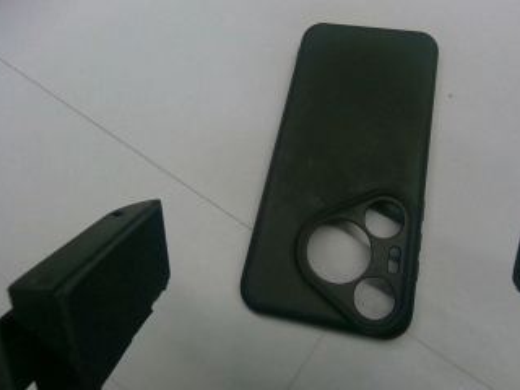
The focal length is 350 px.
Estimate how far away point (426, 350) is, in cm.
15.4
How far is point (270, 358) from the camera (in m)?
0.159
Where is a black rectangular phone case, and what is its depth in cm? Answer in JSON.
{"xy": [351, 150], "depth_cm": 17.8}
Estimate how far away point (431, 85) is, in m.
0.189
